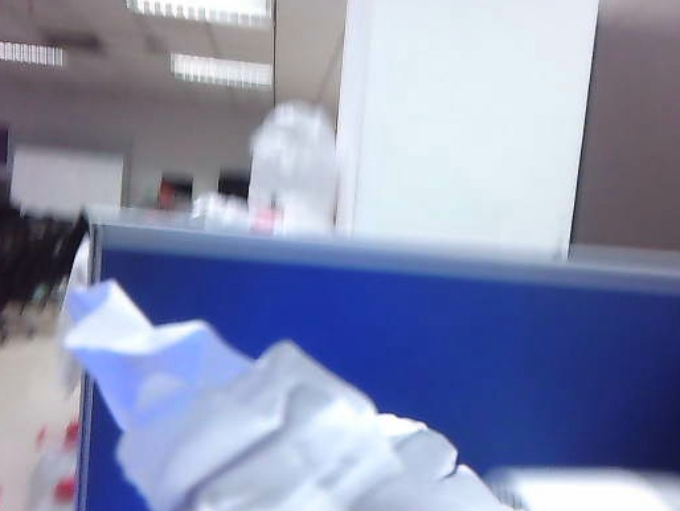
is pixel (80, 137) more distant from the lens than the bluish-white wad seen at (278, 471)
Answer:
Yes.
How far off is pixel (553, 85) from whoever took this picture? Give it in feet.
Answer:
4.6
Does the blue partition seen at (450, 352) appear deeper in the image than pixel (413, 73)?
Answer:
No.
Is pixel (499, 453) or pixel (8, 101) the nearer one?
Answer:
pixel (499, 453)
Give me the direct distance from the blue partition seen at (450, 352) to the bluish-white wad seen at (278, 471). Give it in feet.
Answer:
1.5
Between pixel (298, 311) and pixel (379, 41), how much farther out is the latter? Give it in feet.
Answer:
3.0
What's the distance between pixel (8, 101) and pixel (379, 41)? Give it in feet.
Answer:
12.3
